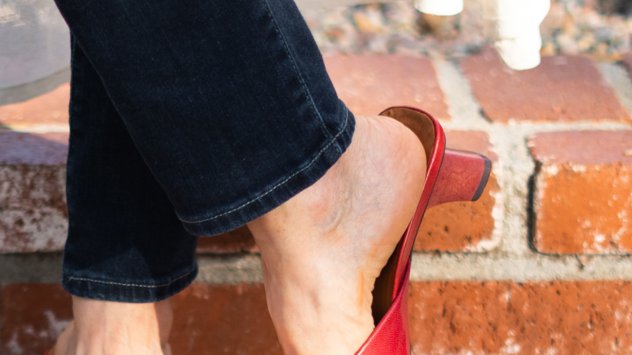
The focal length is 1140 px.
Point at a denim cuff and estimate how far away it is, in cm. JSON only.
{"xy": [276, 189], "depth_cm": 57.9}
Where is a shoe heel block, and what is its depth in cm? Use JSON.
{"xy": [460, 177], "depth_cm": 69.2}
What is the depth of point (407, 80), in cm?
88.5
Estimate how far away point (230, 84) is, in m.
0.554
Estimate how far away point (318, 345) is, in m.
0.638
